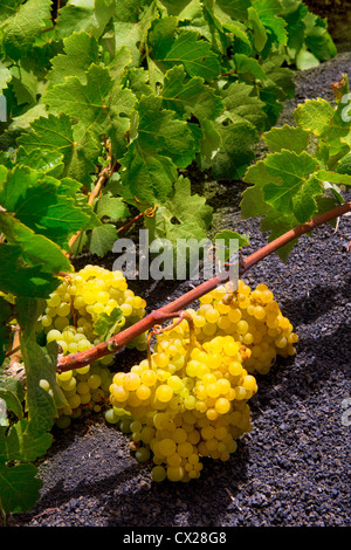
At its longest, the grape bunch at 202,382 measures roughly 185 mm.
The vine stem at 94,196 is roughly 10 mm across.
